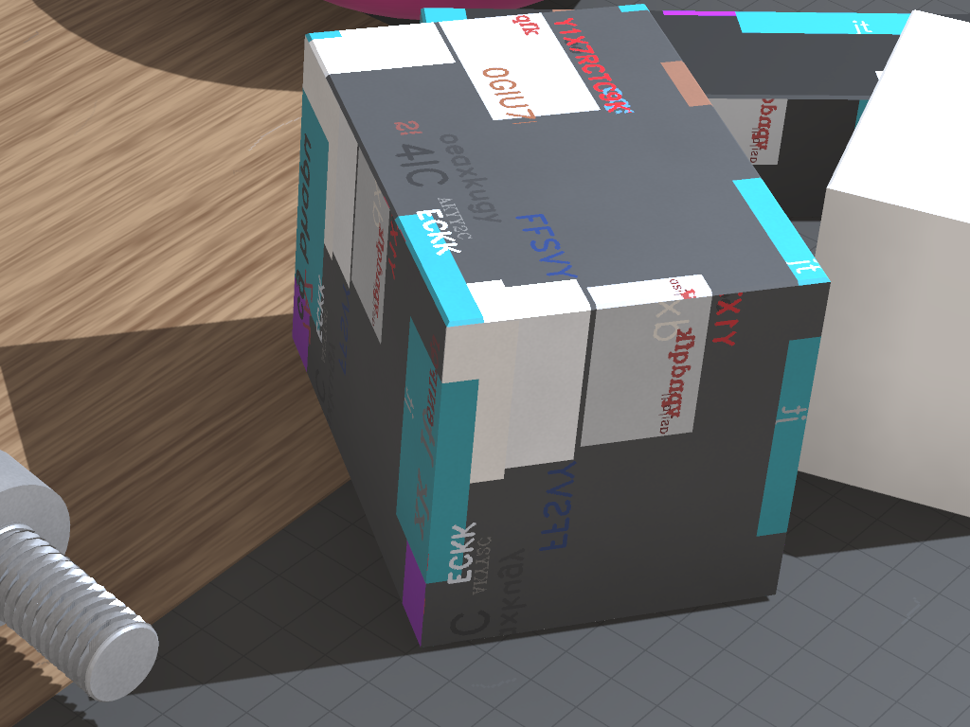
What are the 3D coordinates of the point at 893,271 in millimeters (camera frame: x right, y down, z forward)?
(94, -21, 673)

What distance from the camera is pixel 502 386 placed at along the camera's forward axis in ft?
2.009

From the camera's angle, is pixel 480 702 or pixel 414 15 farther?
pixel 414 15

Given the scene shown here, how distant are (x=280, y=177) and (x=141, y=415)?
11.3 cm

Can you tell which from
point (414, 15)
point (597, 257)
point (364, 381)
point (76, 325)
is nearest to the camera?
point (597, 257)

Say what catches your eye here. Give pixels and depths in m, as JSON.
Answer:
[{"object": "box", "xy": [549, 320], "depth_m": 0.605}]

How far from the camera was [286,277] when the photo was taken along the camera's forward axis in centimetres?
76.3

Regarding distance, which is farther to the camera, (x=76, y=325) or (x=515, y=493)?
(x=76, y=325)

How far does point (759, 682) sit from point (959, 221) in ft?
0.372

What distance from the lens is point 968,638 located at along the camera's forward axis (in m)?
0.670

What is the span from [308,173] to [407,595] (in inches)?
4.37

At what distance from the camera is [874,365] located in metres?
0.689

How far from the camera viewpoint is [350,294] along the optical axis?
676 mm

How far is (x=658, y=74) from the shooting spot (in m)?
0.684

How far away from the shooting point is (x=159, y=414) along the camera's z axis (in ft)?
2.340

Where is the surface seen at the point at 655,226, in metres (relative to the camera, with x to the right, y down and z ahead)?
(0.037, -0.030, 0.632)

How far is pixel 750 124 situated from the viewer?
78.4 cm

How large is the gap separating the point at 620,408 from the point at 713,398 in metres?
0.021
